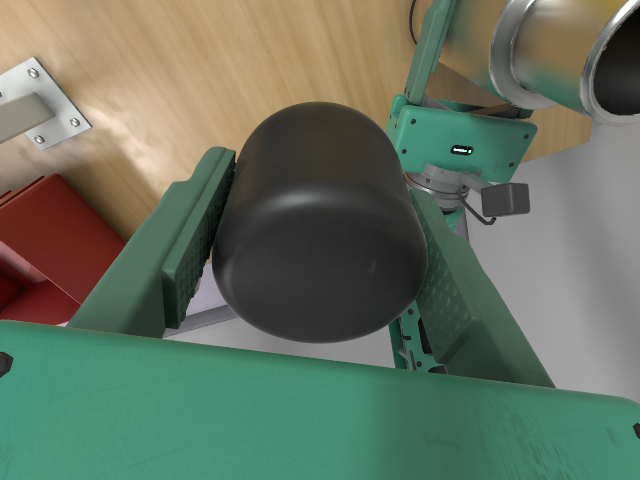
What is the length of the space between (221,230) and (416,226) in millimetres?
55

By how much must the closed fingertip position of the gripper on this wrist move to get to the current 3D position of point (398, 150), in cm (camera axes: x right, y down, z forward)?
(6.4, -5.0, 12.3)

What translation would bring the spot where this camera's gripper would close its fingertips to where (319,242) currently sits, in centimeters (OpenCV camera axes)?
(0.0, 2.5, -5.6)

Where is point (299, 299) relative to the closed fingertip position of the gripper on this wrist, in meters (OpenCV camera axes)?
(-0.007, 0.043, -0.042)

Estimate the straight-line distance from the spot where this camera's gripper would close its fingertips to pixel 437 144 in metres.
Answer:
0.16

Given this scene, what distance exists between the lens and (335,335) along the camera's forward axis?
0.12 meters

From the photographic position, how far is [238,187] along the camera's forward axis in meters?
0.10

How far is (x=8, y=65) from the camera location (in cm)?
34.8

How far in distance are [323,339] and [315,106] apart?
8.6 centimetres

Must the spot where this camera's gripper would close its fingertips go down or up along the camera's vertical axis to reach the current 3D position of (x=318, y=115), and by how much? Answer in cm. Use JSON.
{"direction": "up", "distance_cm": 2.1}

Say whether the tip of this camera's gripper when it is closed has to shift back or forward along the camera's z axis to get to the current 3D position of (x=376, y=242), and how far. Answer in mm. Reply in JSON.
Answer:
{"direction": "back", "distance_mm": 55}

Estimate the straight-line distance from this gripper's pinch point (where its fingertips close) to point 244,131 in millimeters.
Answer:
287

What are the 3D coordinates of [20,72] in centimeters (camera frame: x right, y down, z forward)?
(-32.2, -18.0, 34.8)

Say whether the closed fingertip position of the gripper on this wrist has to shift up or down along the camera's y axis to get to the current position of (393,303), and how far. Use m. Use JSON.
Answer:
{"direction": "down", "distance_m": 0.044}

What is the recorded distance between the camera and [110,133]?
0.39 metres

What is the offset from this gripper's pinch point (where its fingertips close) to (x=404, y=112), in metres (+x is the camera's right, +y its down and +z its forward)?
(0.065, -0.075, 0.106)

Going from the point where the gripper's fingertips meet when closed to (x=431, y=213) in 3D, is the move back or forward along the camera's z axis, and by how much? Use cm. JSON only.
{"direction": "back", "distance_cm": 2.1}

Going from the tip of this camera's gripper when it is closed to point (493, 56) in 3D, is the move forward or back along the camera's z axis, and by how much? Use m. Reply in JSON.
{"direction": "forward", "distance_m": 0.032}

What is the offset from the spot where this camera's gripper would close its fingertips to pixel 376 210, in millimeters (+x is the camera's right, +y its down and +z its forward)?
(14, 16, -60)
